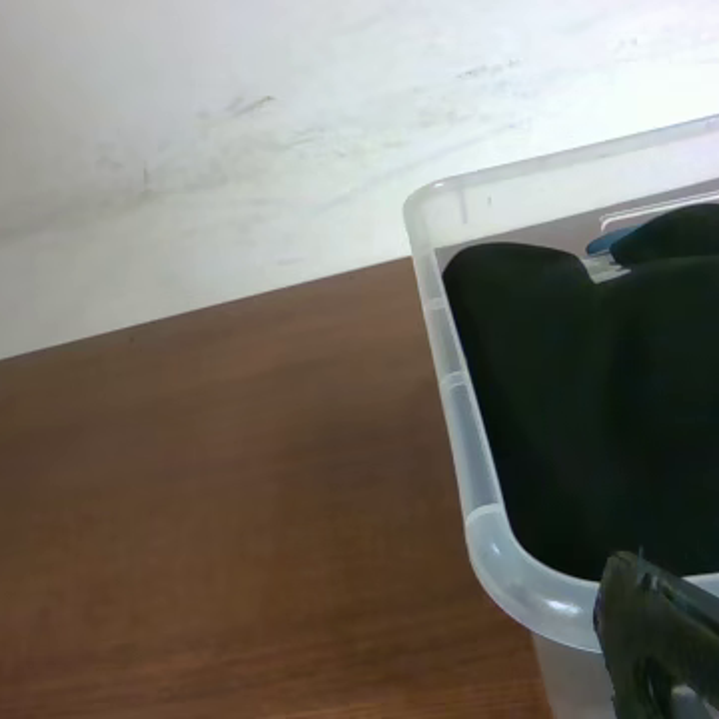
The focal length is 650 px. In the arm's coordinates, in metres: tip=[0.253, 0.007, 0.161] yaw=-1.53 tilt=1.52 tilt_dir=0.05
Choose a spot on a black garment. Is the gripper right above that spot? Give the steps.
Black garment: at (626, 368)
Going straight down, the gripper lands: below the image
Error right in the image ≈ 0.090 m
Error up in the image ≈ 0.095 m
Image right, in the arm's axes = (cos(yaw), sin(yaw)) = (cos(-1.53), sin(-1.53)) = (0.041, -0.999)
Image up, in the arm's axes = (-sin(yaw), cos(yaw)) = (0.999, 0.041)
Move = error right × image right + error up × image up = 0.090 × (0.041, -0.999) + 0.095 × (0.999, 0.041) = (0.099, -0.086) m
Goal = tip + move = (0.253, 0.007) + (0.099, -0.086) = (0.352, -0.079) m
Length of the move = √(0.099² + (-0.086)²) = 0.131 m
Lined up (within 0.02 m)? 0.131 ≥ 0.02, so no
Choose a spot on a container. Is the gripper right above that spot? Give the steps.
Container: at (550, 200)
Going straight down, the gripper lands: below the image
Error right in the image ≈ 0.131 m
Error up in the image ≈ 0.276 m
Image right, in the arm's axes = (cos(yaw), sin(yaw)) = (cos(-1.53), sin(-1.53)) = (0.041, -0.999)
Image up, in the arm's axes = (-sin(yaw), cos(yaw)) = (0.999, 0.041)
Move = error right × image right + error up × image up = 0.131 × (0.041, -0.999) + 0.276 × (0.999, 0.041) = (0.281, -0.120) m
Goal = tip + move = (0.253, 0.007) + (0.281, -0.120) = (0.534, -0.113) m
Length of the move = √(0.281² + (-0.120)²) = 0.306 m
Lined up (within 0.02 m)? 0.306 ≥ 0.02, so no
